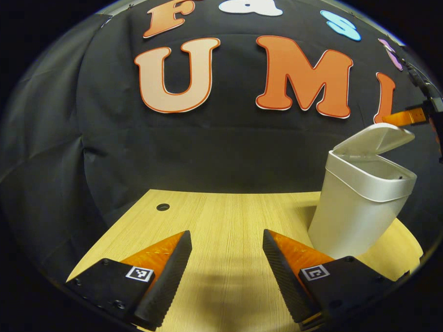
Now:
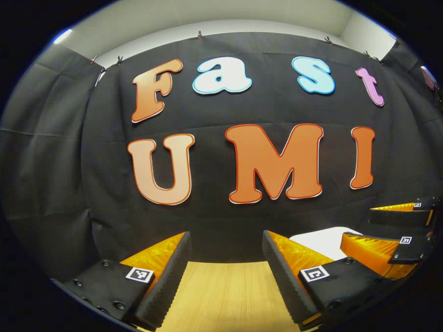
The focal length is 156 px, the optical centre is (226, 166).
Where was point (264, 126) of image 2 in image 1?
[297, 41]
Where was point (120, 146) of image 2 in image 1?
[124, 64]
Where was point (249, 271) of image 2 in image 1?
[267, 204]
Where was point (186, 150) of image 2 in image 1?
[209, 52]
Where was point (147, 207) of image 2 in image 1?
[152, 123]
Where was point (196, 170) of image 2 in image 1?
[219, 72]
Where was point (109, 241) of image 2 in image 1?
[105, 174]
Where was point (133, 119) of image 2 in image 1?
[145, 35]
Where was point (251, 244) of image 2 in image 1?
[272, 166]
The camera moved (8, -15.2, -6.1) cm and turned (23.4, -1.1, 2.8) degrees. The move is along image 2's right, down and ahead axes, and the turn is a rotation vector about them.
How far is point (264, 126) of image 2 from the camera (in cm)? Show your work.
Same point in image 1: (297, 41)
Lens distortion: too large to triangulate
Depth by eye ≈ 51.0 cm
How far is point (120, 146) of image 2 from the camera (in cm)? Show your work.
Same point in image 1: (124, 64)
Lens distortion: too large to triangulate
Depth by eye ≈ 57.2 cm
